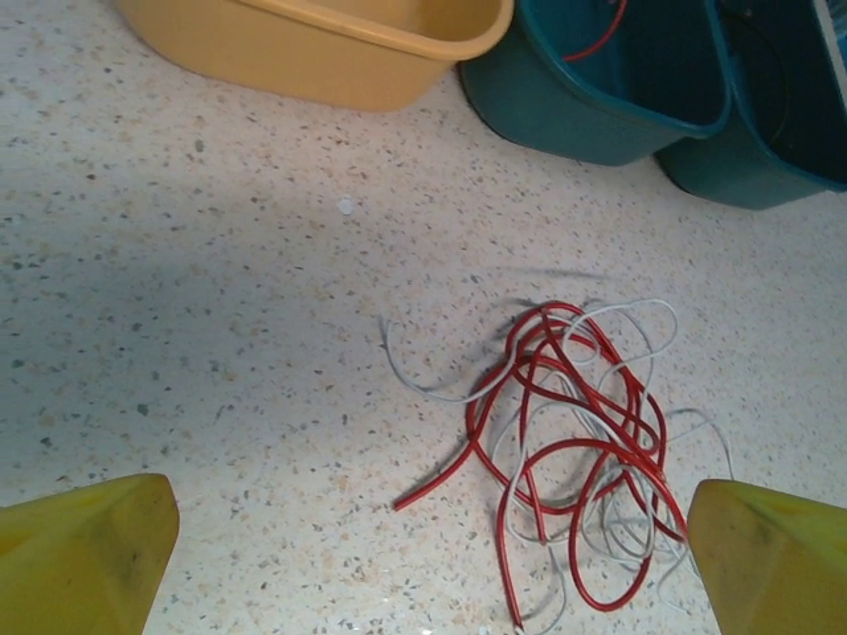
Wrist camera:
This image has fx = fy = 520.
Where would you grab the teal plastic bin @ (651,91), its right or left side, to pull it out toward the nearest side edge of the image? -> right
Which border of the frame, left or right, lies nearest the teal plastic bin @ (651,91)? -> right
